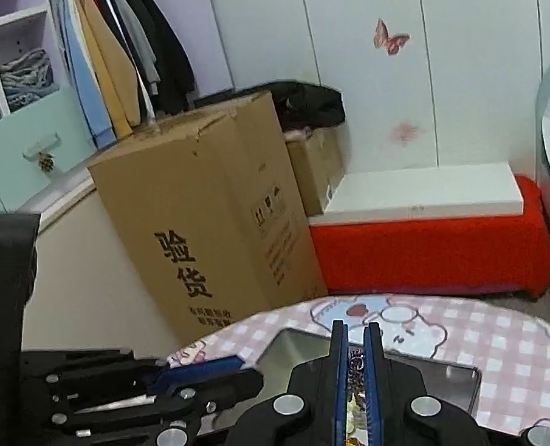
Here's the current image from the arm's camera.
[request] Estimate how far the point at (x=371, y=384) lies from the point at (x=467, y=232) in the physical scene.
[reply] Around 105.1 cm
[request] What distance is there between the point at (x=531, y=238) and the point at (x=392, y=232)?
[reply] Around 42.9 cm
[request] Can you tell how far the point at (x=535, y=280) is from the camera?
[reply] Around 97.3 cm
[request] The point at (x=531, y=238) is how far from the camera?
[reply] Around 91.2 cm
